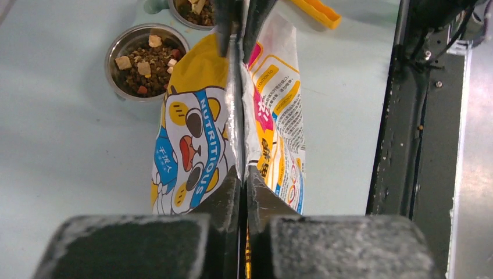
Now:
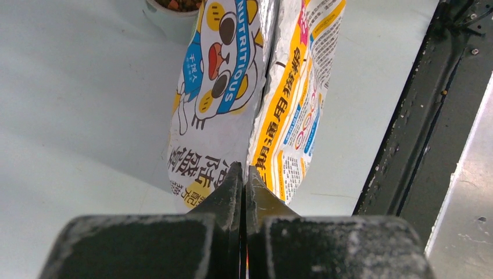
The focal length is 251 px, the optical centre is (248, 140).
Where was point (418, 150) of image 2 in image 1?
[409, 191]
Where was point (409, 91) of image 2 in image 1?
[386, 132]
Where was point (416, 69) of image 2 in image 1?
[387, 109]
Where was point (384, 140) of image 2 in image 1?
[372, 186]
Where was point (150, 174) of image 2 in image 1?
hidden
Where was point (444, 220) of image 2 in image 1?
[456, 263]
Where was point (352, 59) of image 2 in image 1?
[322, 110]
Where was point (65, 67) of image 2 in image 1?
[43, 165]
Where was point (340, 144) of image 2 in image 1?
[328, 198]
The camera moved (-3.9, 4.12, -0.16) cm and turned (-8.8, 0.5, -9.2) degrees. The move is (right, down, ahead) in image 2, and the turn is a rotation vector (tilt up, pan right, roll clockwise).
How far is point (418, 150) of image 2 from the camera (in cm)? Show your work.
In image 1: (409, 191)
Lens distortion: small
Corrected for the turn = (409, 191) rotated by (8.8, -0.5, 9.2) degrees = (395, 176)
Shift in y = 176 - 150 = 26 px
Pixels from centre = 176 - 140 = 36 px
Depth = (focal length · move down - pixels from centre · move ahead) / shift = (251 · 4.12 - 36 · (-0.16)) / 26 = (1034.12 - (-5.76)) / 26 = 1039.88 / 26 = 40.0 cm
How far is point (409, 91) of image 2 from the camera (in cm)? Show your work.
In image 1: (386, 132)
Lens distortion: small
Corrected for the turn = (386, 132) rotated by (8.8, -0.5, 9.2) degrees = (387, 116)
Shift in y = 116 - 91 = 25 px
Pixels from centre = 116 - 140 = -24 px
Depth = (focal length · move down - pixels from centre · move ahead) / shift = (251 · 4.12 - (-24) · (-0.16)) / 25 = (1034.12 - 3.84) / 25 = 1030.28 / 25 = 41.2 cm
